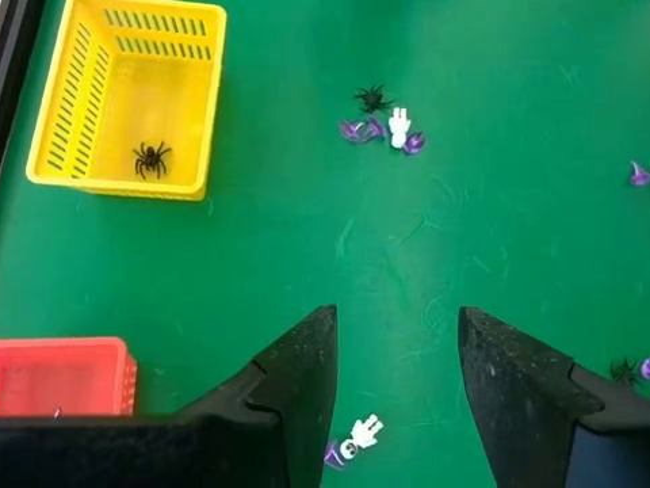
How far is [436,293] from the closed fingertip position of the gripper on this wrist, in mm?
254

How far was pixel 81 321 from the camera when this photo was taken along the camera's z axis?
33.5cm

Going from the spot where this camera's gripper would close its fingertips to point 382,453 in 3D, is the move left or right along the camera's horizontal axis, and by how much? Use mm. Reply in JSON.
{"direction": "right", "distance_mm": 24}

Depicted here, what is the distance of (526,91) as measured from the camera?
402mm

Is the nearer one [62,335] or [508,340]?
[508,340]

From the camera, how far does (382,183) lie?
37.2cm

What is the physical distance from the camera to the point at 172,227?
35.5 centimetres

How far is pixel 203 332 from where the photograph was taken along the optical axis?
336mm

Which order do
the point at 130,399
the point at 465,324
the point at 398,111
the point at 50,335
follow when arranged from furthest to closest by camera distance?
1. the point at 398,111
2. the point at 50,335
3. the point at 130,399
4. the point at 465,324

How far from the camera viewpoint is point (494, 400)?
0.081 meters

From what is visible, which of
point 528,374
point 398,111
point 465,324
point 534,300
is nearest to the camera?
point 528,374

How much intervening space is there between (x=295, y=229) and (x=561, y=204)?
236 millimetres

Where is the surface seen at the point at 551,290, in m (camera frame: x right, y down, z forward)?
(0.192, 0.040, 0.356)

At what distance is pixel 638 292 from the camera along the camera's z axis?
359 millimetres

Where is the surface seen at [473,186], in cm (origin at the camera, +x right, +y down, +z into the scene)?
(13.0, -5.0, 37.5)

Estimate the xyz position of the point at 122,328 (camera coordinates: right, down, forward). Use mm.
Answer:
(-149, 63, 335)

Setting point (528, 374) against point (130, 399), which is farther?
point (130, 399)

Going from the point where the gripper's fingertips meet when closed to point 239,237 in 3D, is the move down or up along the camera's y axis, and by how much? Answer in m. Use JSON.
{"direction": "up", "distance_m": 0.025}

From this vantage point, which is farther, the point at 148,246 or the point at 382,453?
the point at 148,246

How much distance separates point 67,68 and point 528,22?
0.410 m

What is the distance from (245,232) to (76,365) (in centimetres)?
15.1

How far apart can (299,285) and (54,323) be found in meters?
0.180

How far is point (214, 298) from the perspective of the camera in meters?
0.343

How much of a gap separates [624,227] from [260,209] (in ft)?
1.056

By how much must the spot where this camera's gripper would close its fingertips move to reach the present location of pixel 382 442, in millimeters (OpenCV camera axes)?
(24, 127, 213)

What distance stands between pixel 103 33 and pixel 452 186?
310mm

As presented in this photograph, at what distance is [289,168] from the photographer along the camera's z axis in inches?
14.61
